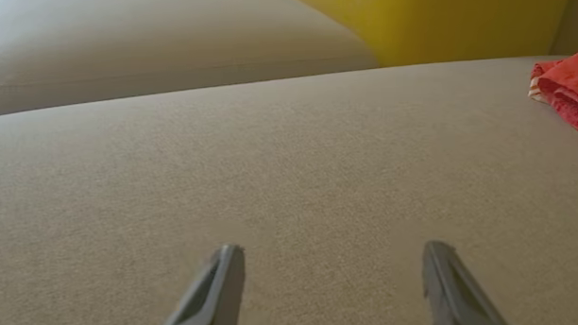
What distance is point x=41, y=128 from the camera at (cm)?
35.1 cm
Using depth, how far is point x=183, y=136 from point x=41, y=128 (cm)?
10.7 cm
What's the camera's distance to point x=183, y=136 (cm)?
33.3 cm
